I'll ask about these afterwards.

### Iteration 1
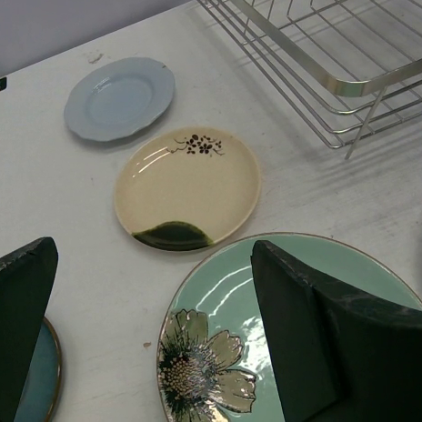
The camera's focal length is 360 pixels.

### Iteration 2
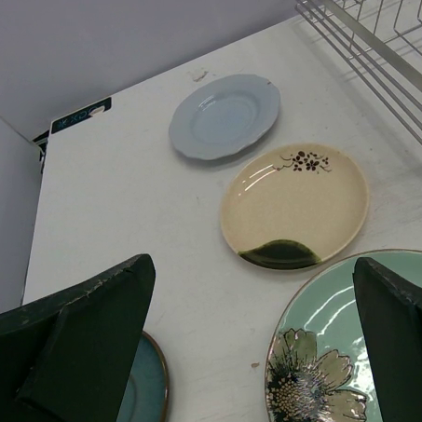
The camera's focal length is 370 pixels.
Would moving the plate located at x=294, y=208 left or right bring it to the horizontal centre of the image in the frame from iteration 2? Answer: left
